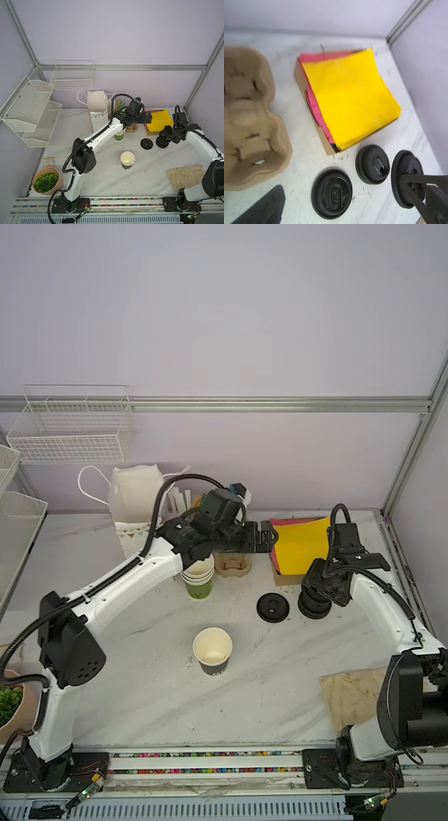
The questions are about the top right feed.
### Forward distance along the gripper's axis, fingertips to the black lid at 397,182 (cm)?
10.0

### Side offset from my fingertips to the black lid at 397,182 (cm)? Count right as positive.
7.0

